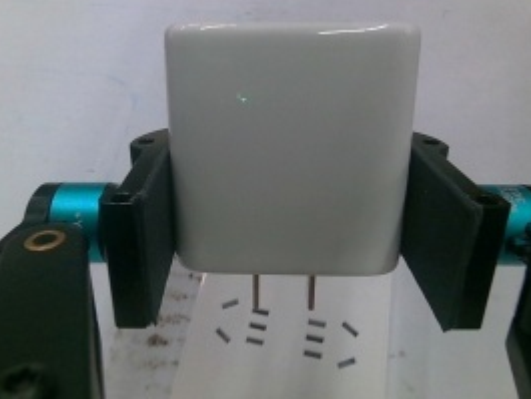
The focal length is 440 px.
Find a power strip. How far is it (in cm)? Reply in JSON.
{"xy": [291, 333], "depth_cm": 19.0}
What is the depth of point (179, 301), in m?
0.230
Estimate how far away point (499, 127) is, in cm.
26.6
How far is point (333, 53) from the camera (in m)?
0.077
